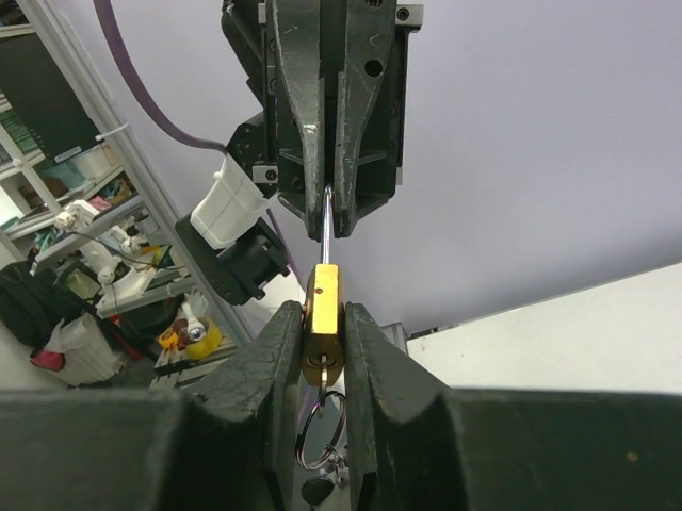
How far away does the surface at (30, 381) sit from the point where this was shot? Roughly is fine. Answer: ~92 inches
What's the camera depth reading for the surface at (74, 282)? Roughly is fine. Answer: ~89 inches
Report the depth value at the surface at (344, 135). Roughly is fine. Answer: ~7 inches
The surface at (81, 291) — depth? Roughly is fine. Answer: ~90 inches
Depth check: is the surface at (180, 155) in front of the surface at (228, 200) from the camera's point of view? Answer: no
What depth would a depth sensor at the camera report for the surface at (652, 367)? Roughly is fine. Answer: ~26 inches
